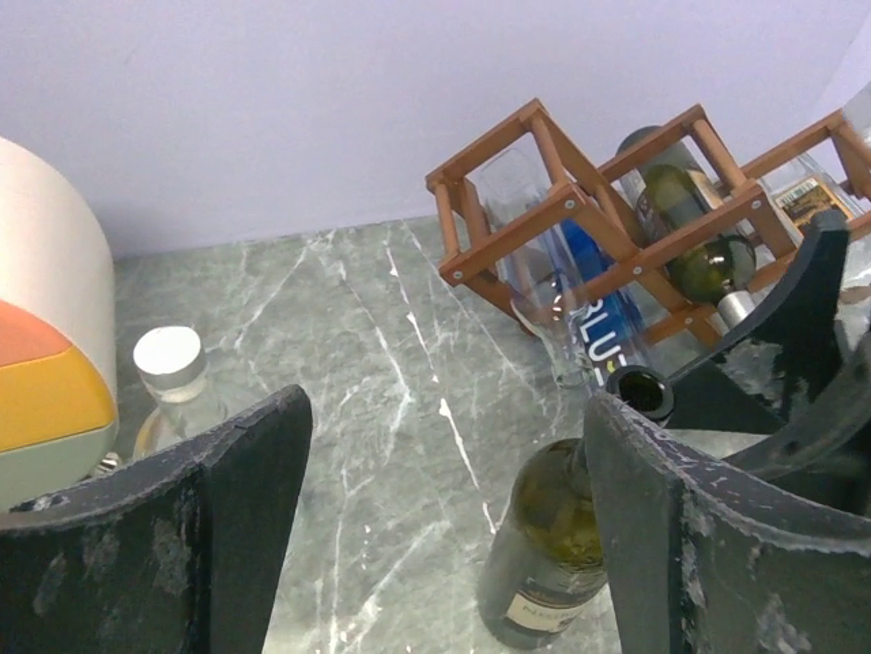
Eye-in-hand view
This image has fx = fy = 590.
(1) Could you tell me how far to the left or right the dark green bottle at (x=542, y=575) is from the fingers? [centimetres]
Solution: Just about 4.5 centimeters to the right.
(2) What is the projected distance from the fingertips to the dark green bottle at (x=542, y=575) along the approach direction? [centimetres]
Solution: About 1.9 centimeters.
